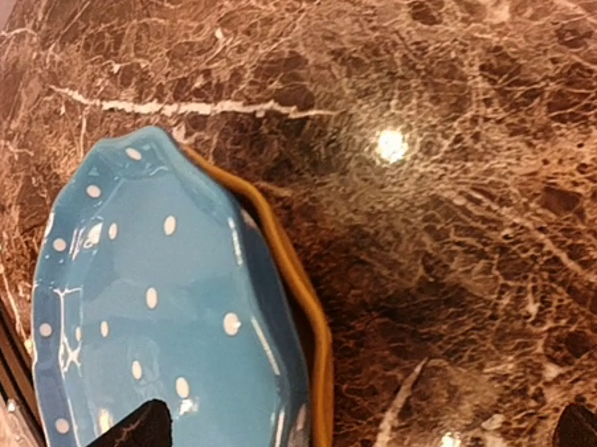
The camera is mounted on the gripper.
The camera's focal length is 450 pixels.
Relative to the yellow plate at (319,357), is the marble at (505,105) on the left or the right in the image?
Right.
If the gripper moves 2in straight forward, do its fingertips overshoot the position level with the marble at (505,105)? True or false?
False.
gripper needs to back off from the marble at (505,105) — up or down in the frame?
Down.
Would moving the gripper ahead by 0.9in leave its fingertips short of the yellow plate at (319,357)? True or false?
True.
